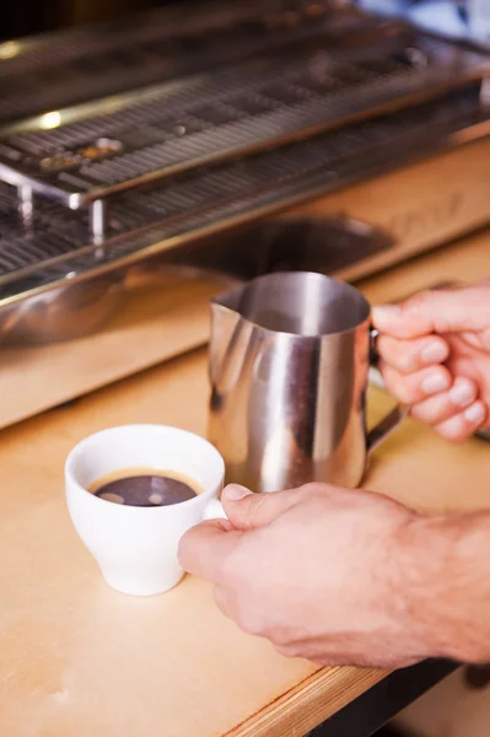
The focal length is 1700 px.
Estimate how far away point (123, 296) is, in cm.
102.7
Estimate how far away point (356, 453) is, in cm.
97.3
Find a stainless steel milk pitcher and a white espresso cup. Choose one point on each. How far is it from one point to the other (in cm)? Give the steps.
Stainless steel milk pitcher: pixel (292, 382), depth ~ 92.4 cm
White espresso cup: pixel (140, 527), depth ~ 86.1 cm
Difference across the image ~ 10.8 cm
Depth difference = 92.4 - 86.1 = 6.3 cm
Distance = sqrt(difference across the image**2 + depth difference**2) = sqrt(10.8**2 + 6.3**2) = 12.5 cm
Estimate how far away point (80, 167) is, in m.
1.071
